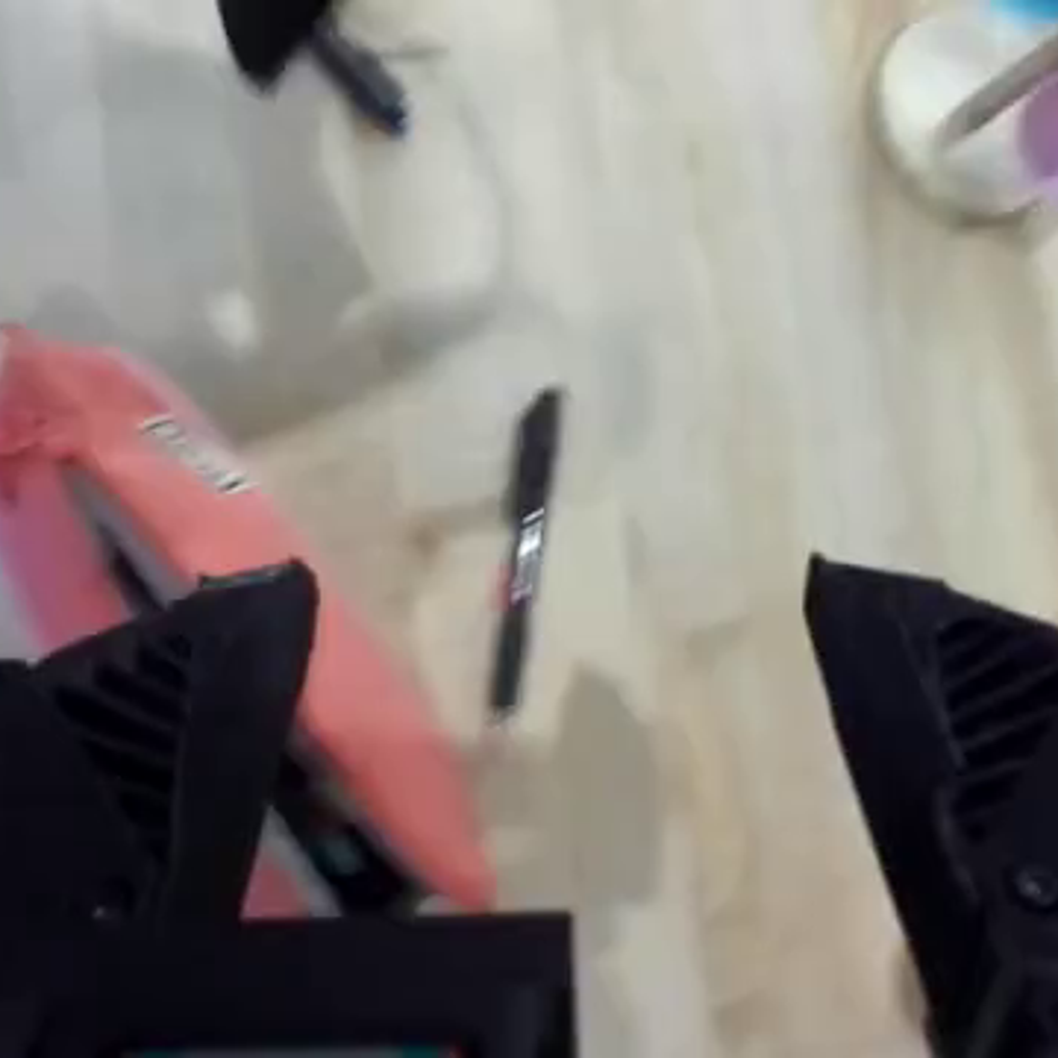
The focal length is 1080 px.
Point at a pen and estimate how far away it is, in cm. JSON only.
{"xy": [539, 427], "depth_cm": 42.2}
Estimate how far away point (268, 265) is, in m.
0.408
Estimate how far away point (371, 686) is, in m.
0.333
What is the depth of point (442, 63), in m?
0.438
